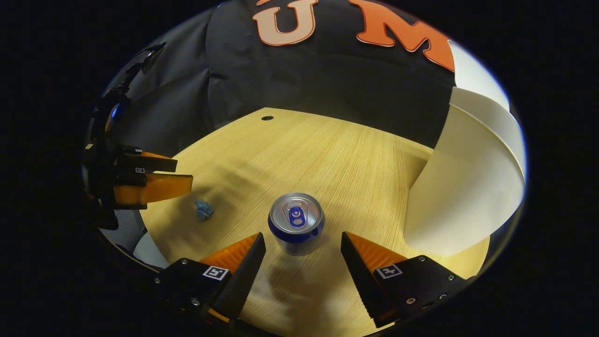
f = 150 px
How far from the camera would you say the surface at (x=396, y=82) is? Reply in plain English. About 12.2 inches from the camera.
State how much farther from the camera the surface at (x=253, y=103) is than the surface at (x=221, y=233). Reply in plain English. by 17.2 inches
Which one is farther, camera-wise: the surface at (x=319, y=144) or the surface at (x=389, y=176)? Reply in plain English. It's the surface at (x=319, y=144).
